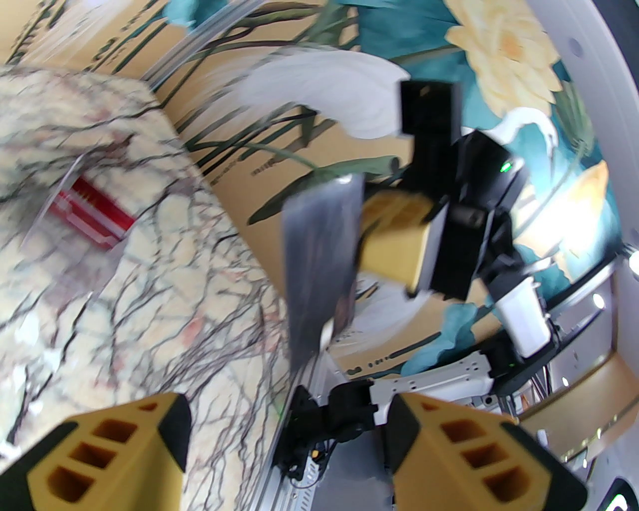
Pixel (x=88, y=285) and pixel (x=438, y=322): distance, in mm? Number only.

742

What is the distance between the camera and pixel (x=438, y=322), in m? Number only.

0.744

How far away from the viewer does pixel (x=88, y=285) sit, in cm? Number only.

31.8

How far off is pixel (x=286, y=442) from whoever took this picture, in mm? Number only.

456

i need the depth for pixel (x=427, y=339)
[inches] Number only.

30.0

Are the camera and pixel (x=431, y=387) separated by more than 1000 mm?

Nope

